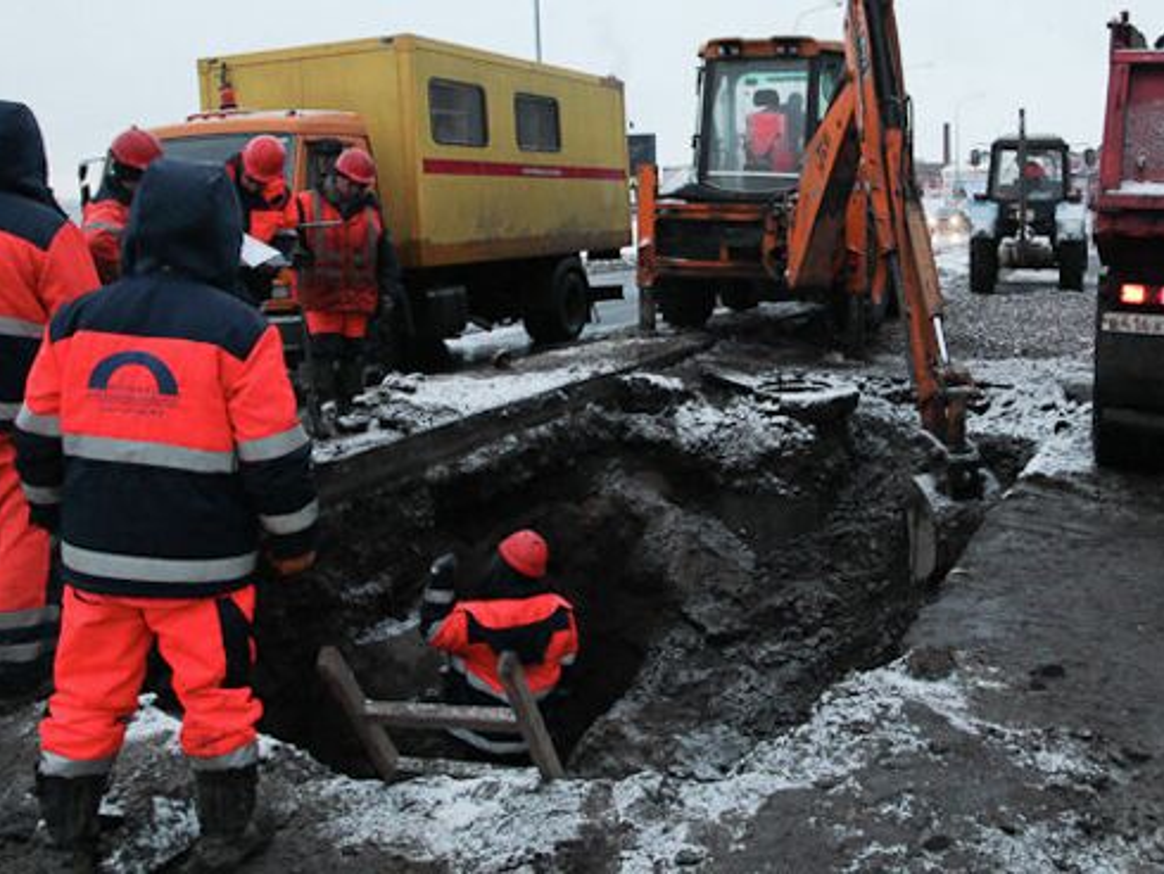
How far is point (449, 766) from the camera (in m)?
4.37
